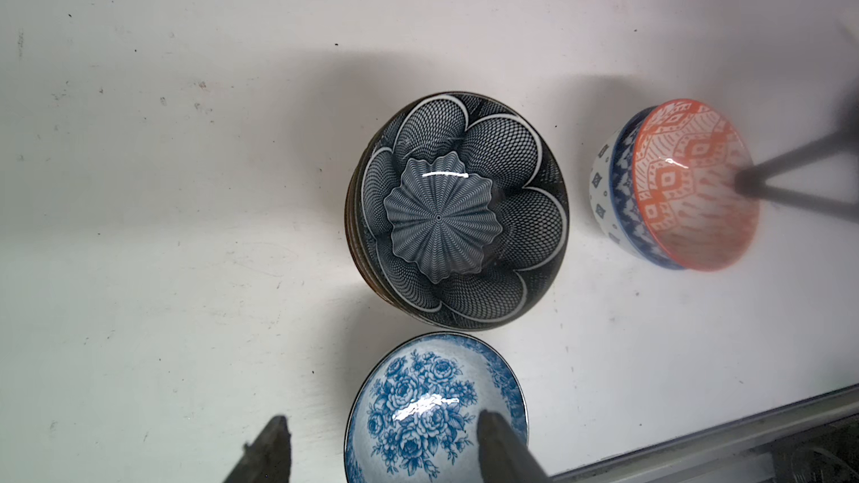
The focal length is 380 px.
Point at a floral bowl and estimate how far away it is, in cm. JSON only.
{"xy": [455, 210], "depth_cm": 23.7}
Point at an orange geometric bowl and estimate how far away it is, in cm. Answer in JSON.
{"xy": [700, 219], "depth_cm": 30.9}
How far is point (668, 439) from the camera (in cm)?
33.7
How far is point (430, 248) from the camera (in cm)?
23.0
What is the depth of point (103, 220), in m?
0.246
